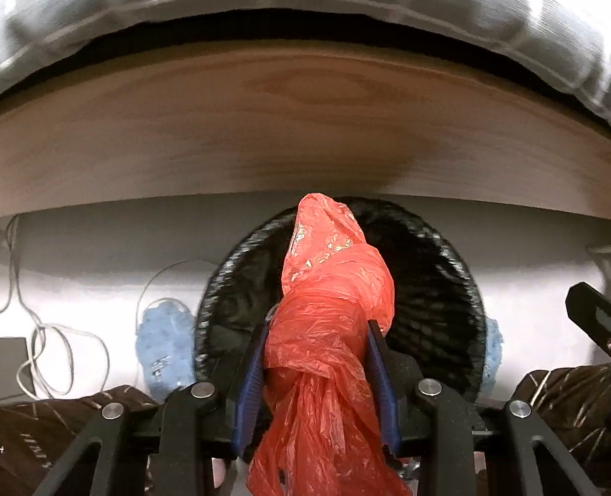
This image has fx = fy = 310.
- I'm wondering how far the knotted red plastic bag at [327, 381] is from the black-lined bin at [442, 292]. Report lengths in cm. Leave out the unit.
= 23.0
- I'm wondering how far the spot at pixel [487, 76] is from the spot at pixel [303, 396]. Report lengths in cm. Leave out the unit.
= 15.8
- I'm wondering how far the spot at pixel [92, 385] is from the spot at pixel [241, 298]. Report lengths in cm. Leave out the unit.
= 42.0
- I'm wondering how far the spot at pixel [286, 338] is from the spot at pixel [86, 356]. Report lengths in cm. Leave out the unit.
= 53.8
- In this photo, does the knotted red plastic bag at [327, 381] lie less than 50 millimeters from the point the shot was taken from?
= Nope.
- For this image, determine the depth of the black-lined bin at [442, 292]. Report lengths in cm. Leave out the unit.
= 28.4
